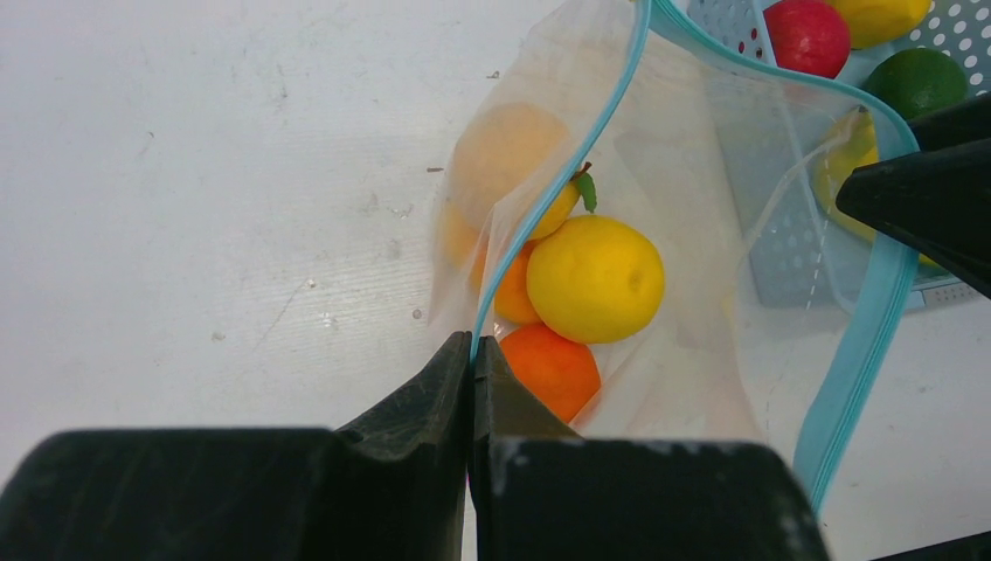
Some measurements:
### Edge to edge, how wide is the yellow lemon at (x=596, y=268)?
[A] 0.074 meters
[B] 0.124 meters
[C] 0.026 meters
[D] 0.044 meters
[A] 0.074 meters

